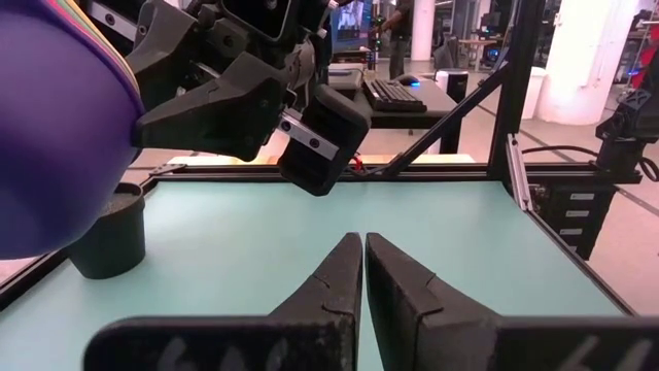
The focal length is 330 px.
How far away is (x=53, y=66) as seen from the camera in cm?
9.7

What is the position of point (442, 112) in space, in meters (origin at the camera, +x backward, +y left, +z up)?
(-0.999, -0.329, 0.228)

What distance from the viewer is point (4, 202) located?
0.291 ft

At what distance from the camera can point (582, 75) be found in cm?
378.1

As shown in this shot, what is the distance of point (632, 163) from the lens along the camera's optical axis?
2.148 feet

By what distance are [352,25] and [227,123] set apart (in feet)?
3.749

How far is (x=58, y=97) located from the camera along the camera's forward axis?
0.096m

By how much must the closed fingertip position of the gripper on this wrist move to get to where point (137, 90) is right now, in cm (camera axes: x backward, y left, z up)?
(-1.7, 8.5, 5.7)

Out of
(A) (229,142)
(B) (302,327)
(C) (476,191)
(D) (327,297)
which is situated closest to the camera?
(B) (302,327)

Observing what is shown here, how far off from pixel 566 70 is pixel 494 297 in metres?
4.568

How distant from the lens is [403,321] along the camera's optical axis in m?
0.065

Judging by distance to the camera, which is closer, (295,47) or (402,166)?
(295,47)

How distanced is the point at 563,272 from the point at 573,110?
14.830ft

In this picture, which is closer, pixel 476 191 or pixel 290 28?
pixel 290 28

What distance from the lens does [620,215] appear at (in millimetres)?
2243

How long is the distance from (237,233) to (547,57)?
196.94 inches

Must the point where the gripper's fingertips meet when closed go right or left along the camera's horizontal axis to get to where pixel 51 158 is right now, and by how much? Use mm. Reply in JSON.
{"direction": "left", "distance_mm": 89}

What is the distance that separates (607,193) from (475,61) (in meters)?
4.451

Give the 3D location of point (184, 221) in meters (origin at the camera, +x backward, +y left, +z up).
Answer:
(-0.573, 0.254, -0.055)

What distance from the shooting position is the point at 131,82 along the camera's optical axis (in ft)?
0.400

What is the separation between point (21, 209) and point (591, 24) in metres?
4.890

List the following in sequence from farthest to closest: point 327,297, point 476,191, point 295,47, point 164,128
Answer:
point 476,191
point 295,47
point 164,128
point 327,297

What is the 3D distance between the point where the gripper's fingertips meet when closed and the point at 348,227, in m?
0.439

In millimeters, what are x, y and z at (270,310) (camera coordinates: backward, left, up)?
(-387, 72, -142)

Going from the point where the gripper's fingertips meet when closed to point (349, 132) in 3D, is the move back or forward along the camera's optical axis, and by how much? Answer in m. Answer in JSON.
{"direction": "forward", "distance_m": 0.085}

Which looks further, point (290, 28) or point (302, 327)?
point (290, 28)

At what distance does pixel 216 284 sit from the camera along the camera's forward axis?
427 millimetres
